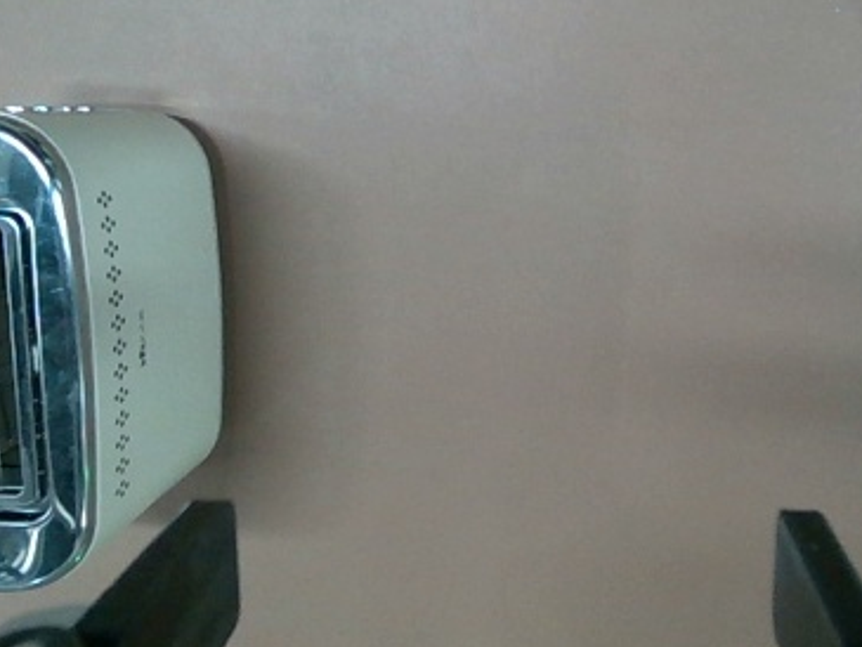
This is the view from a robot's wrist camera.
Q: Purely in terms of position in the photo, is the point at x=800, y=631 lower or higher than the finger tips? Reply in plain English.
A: In the photo, the point at x=800, y=631 appears lower than the finger tips.
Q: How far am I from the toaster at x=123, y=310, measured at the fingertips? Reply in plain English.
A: 39.7 centimeters away.
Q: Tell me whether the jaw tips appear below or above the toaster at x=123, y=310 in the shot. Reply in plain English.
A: The jaw tips appear below the toaster at x=123, y=310 in the shot.
